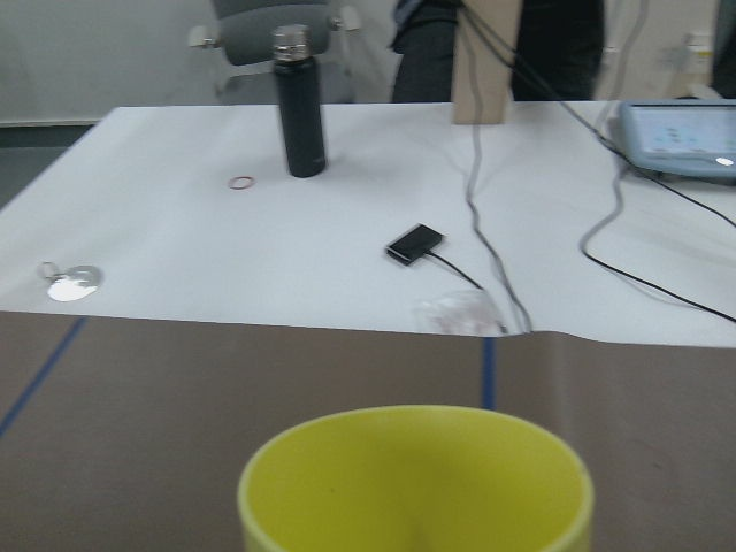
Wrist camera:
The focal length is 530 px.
The z-distance from the camera to point column 228, row 321 is fifty-one centimetres.
Between point column 529, row 163 and point column 551, row 334, the object deeper in the scene is point column 529, row 163.
Judging by eye, point column 131, row 369 is forty-seven centimetres from the camera.
The distance from the camera to point column 277, row 262 is fifty-nine centimetres.
